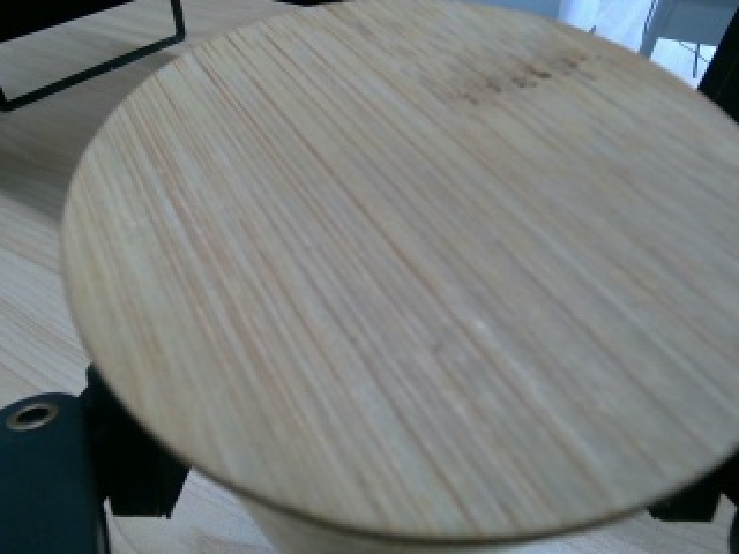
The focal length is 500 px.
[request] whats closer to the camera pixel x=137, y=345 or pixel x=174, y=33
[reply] Pixel x=137, y=345.
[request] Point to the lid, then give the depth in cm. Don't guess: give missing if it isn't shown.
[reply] x=435, y=252, 7 cm
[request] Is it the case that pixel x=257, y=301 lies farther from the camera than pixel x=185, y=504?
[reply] No.
